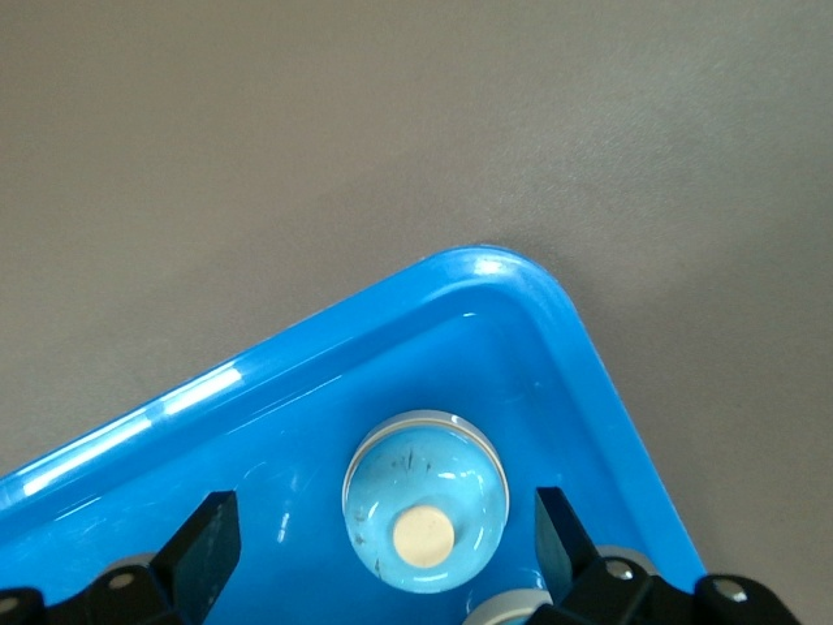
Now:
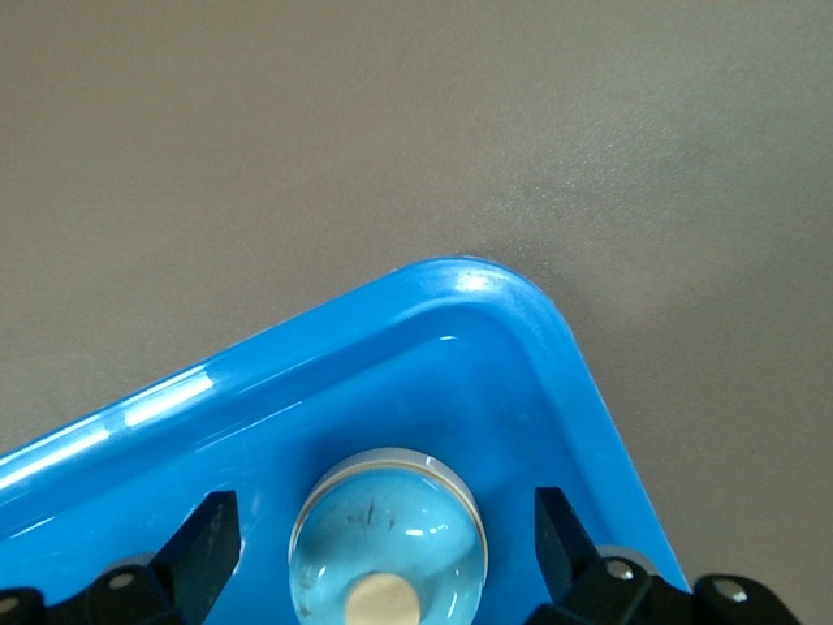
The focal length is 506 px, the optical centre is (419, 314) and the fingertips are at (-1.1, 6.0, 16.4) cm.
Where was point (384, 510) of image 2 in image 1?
[421, 458]
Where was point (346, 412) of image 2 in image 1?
[384, 380]
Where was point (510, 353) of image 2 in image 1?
[523, 326]
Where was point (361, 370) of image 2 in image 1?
[395, 345]
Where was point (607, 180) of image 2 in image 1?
[604, 172]
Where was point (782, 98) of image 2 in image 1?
[761, 92]
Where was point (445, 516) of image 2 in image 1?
[472, 463]
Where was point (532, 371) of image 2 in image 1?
[543, 342]
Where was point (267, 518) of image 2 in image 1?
[321, 471]
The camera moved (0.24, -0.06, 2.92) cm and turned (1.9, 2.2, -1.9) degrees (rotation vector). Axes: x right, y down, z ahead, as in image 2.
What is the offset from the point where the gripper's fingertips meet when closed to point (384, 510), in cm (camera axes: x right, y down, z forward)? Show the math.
Match in image 1: (421, 458)
Lens distortion: small
Without the rotation = (421, 458) rotated by (-1.9, -2.2, 1.9) degrees = (396, 476)
Disparity in y = 476 - 510 = -34 px
Pixels from centre = 476 - 314 = 162 px
Depth = (focal length * move down - pixels from centre * move ahead) / disparity = (506 * (-0.06) - 162 * 2.92) / (-34) = (-30.36 - 473.04) / (-34) = -503.4 / (-34) = 14.8 cm
Right of the camera = (x - centre x) * depth / focal length = (384 - 419) * 14.8 / 506 = -1.0 cm
Down from the camera = (y - centre y) * depth / focal length = (510 - 314) * 14.8 / 506 = 5.7 cm
Offset = (right, down, depth) - fingertips = (-1.0, 5.7, 14.8) - (-1.1, 6.0, 16.4) = (0.1, -0.3, -1.6) cm
Would the fingertips close on that exact spot? yes
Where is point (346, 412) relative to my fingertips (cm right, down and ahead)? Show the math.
Match in image 1: (384, 380)
Lens distortion: small
Without the rotation = (384, 380) rotated by (-1.9, -2.2, 1.9) degrees = (362, 396)
Disparity in x = 362 - 346 = 16 px
Pixels from centre = 362 - 419 = -57 px
Depth = (focal length * move right - pixels from centre * move ahead) / disparity = (506 * 0.24 - (-57) * 2.92) / 16 = (121.44 - (-166.44)) / 16 = 287.88 / 16 = 18.0 cm
Right of the camera = (x - centre x) * depth / focal length = (346 - 419) * 18.0 / 506 = -2.6 cm
Down from the camera = (y - centre y) * depth / focal length = (412 - 314) * 18.0 / 506 = 3.5 cm
Offset = (right, down, depth) - fingertips = (-2.6, 3.5, 18.0) - (-1.1, 6.0, 16.4) = (-1.5, -2.5, 1.6) cm
Would the fingertips close on that exact spot? no
